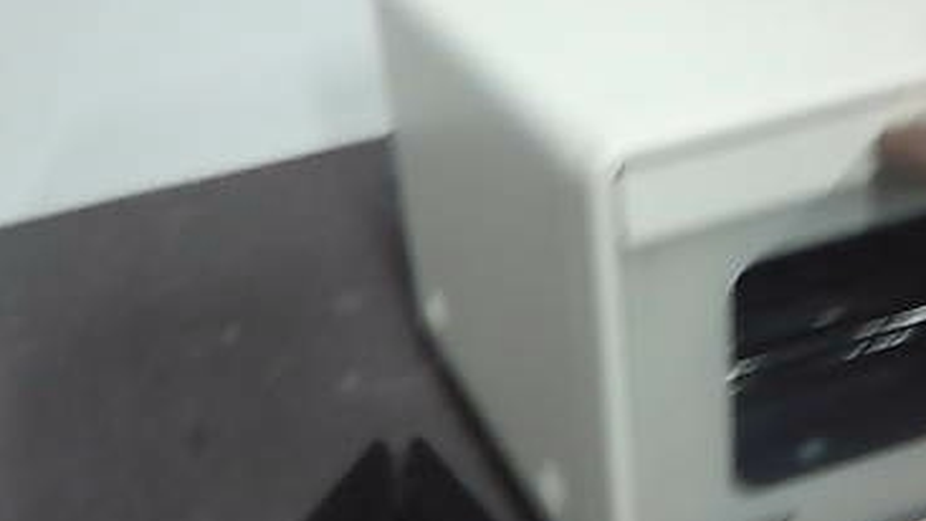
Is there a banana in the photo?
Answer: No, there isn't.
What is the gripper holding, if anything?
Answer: The gripper isn't holding anything.
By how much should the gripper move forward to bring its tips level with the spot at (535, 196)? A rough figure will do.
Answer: Approx. 20 cm
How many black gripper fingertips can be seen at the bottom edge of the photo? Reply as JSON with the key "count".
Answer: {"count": 2}
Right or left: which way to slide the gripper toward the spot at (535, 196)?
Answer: Right
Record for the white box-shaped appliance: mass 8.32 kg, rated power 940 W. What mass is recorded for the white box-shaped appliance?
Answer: Its recorded mass is 8.32 kg.
